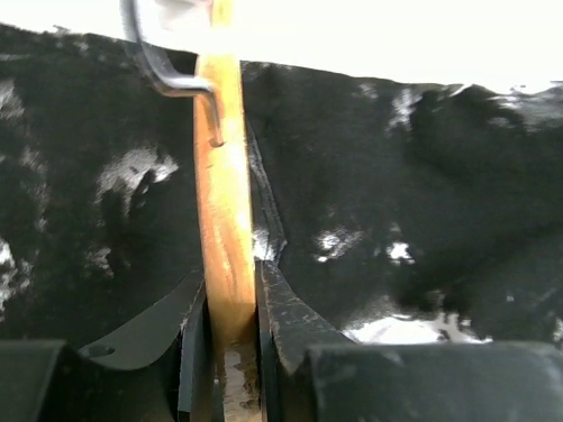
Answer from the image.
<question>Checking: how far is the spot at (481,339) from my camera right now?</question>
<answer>~22.8 cm</answer>
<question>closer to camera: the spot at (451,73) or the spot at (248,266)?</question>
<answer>the spot at (248,266)</answer>
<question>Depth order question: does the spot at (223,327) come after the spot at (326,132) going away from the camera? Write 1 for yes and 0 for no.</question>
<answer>0</answer>
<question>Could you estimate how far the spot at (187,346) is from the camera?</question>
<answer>~7.8 cm</answer>
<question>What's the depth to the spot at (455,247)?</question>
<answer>~24.5 cm</answer>
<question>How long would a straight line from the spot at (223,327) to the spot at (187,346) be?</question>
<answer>~2.3 cm</answer>
